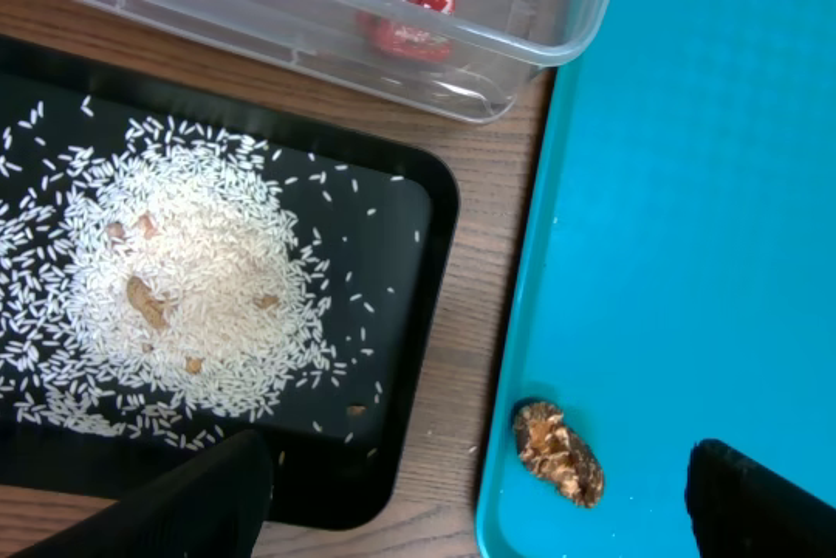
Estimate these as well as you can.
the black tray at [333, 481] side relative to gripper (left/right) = Left.
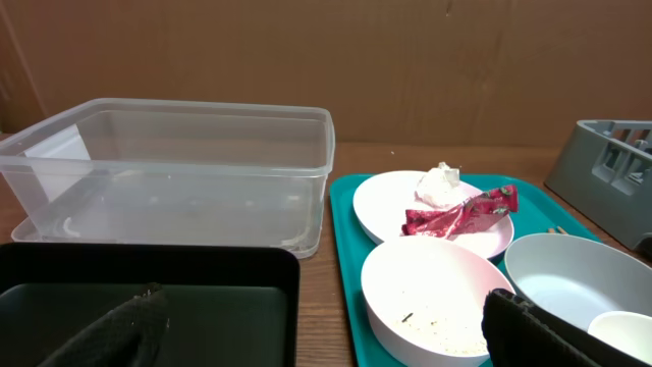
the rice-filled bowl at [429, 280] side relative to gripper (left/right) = Right.
